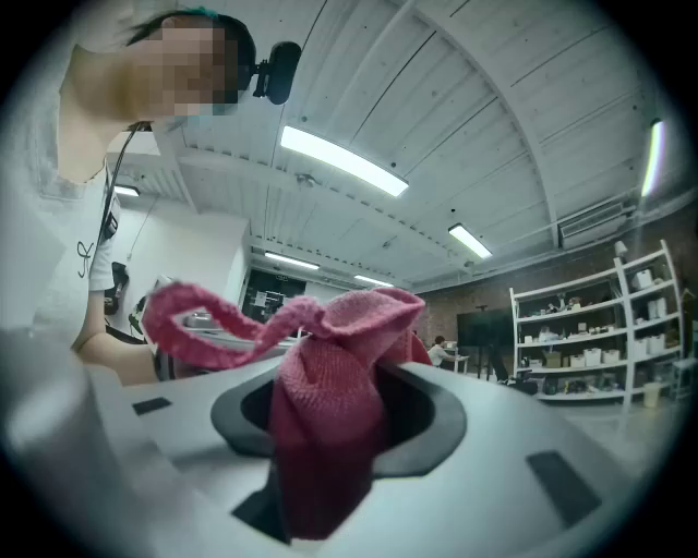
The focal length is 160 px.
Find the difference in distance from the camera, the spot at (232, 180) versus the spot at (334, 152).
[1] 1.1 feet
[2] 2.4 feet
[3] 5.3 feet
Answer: [2]
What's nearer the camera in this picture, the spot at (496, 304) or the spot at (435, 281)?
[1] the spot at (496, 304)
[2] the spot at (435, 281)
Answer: [1]
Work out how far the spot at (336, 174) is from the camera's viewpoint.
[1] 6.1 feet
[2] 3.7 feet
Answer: [1]
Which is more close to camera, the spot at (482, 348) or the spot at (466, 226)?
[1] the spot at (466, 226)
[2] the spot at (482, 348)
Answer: [1]
